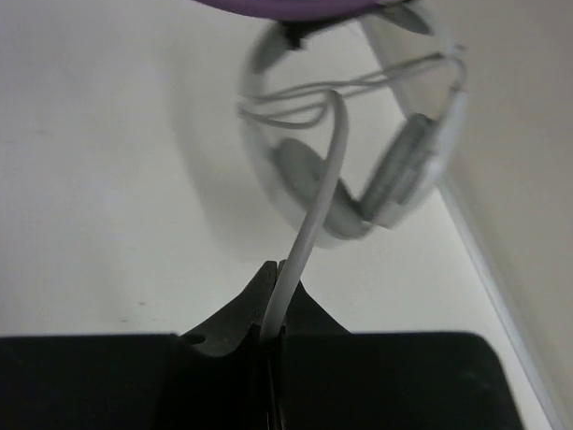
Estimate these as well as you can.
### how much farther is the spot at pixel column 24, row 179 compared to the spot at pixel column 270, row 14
by 24.1cm

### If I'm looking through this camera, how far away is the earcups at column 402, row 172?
Looks like 32.6cm.

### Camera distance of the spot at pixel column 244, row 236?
Around 50.2cm.

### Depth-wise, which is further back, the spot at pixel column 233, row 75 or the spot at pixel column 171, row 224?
The spot at pixel column 233, row 75 is the farther one.

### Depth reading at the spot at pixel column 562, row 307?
The spot at pixel column 562, row 307 sits about 52.7cm away.

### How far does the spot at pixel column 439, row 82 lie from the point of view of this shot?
The camera is 60.5cm from the spot at pixel column 439, row 82.

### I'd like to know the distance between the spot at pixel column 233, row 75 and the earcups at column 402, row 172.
34.5cm or so.

